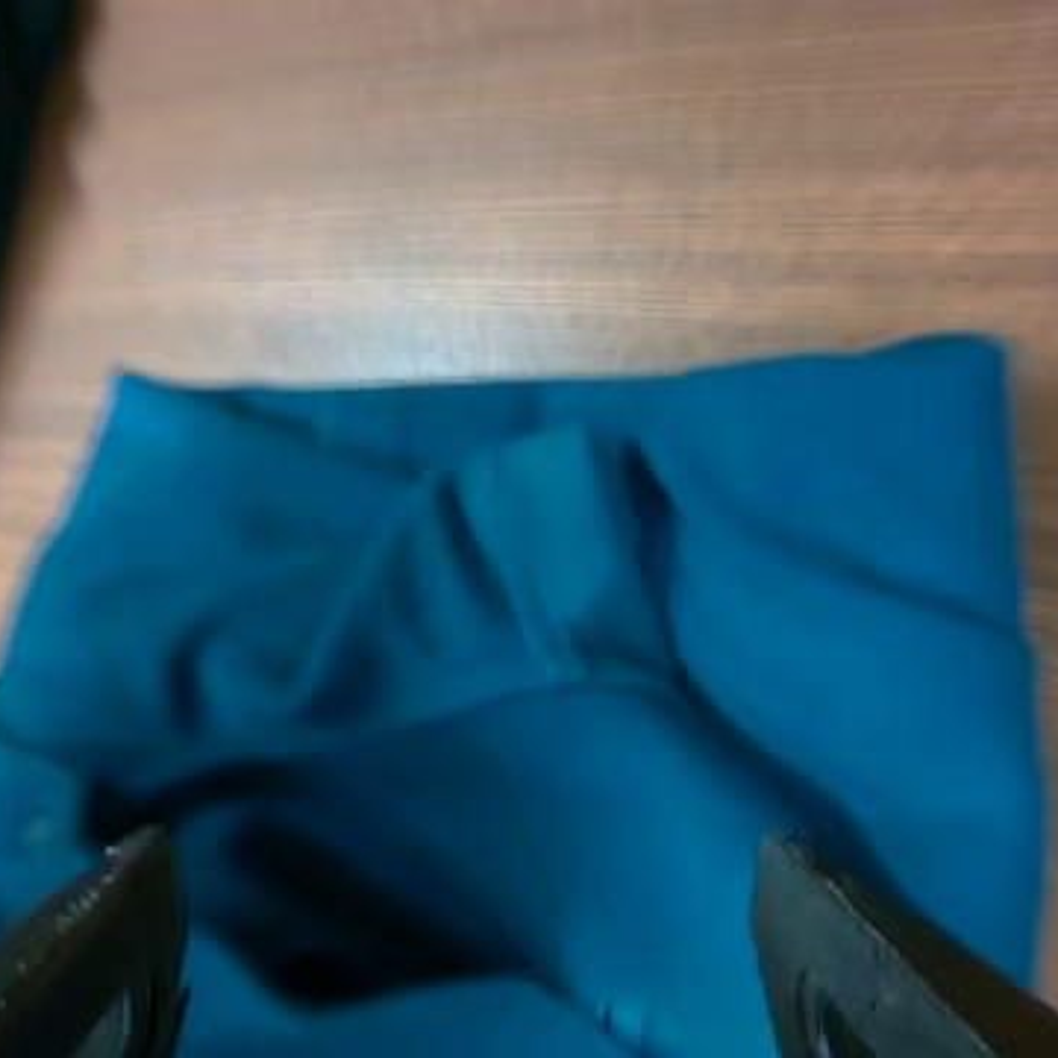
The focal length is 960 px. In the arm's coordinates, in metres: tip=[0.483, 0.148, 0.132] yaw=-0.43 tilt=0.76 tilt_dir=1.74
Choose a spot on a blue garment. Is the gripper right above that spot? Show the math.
Blue garment: pixel (495, 642)
Spot straight below the gripper: (775, 783)
Gap right in the picture ≈ -0.067 m
Gap up in the picture ≈ 0.032 m
Picture right, in the arm's axes = (cos(yaw), sin(yaw)) = (cos(-0.43), sin(-0.43)) = (0.909, -0.417)
Picture up, in the arm's axes = (-sin(yaw), cos(yaw)) = (0.417, 0.909)
Move = gap right × picture right + gap up × picture up = -0.067 × (0.909, -0.417) + 0.032 × (0.417, 0.909) = (-0.048, 0.057) m
Goal = tip + move = (0.483, 0.148) + (-0.048, 0.057) = (0.435, 0.205) m
Distance to move = √((-0.048)² + 0.057²) = 0.075 m
Lined up (within 0.02 m)? 0.075 ≥ 0.02, so no
